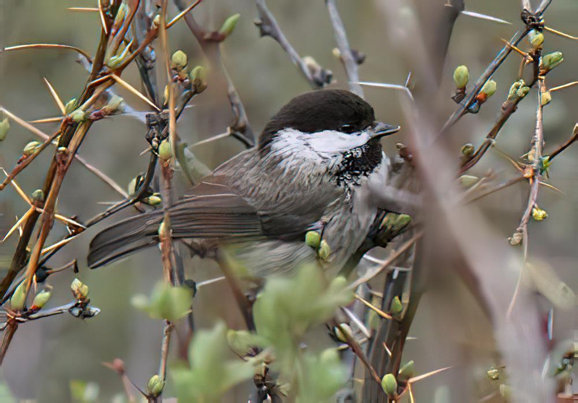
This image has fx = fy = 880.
Input: Range to the green leaf at pixel (165, 302), in cm? Format: JSON
Output: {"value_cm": 20.4}
Input: Estimate how far the small bird at pixel (280, 191) lies from the green leaf at pixel (165, 302) in the physical scene. [cm] Format: JSON
Output: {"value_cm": 10.3}
Input: The small bird at pixel (280, 191) — how wide is it in reality, in cm? Format: JSON
Output: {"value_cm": 4.5}
Input: How far away from the viewer does the small bird at pixel (280, 191) sit, in cm? Format: JSON
Output: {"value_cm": 30.0}
